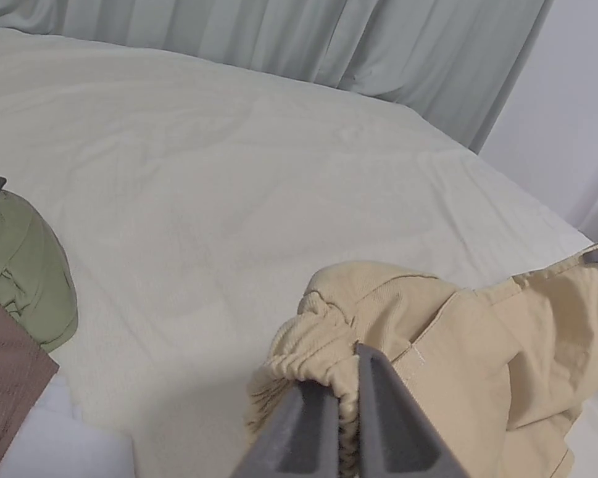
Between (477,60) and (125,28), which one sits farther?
(477,60)

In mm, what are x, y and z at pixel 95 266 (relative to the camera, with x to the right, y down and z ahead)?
(-193, 31, 283)

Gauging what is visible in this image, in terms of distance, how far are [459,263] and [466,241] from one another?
0.082 metres

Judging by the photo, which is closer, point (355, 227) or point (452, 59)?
point (355, 227)

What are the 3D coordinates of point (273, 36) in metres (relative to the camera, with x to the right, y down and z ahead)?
(-0.117, -0.761, 1.064)

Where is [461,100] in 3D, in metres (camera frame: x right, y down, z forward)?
(0.950, -0.794, 1.601)

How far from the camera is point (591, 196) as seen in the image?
160.6 cm

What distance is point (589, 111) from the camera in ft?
4.447

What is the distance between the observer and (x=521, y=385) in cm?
23.9

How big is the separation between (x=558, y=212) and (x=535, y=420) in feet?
6.905

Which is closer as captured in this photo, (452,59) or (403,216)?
(403,216)

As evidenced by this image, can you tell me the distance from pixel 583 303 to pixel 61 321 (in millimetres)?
487

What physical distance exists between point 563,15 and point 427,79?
1110 mm

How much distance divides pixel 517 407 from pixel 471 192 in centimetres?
65.1

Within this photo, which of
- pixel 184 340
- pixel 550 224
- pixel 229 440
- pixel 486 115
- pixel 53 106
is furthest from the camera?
pixel 486 115

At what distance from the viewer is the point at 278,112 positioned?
2.536ft

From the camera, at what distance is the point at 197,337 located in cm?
27.0

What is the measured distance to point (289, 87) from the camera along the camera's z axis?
1030 millimetres

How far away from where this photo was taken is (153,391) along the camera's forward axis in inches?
8.83

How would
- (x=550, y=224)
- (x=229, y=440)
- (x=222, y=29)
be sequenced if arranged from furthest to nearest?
(x=222, y=29)
(x=550, y=224)
(x=229, y=440)

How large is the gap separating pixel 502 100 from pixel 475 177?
131.0cm

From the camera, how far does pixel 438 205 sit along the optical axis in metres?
0.622

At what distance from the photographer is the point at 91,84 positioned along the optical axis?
0.555m
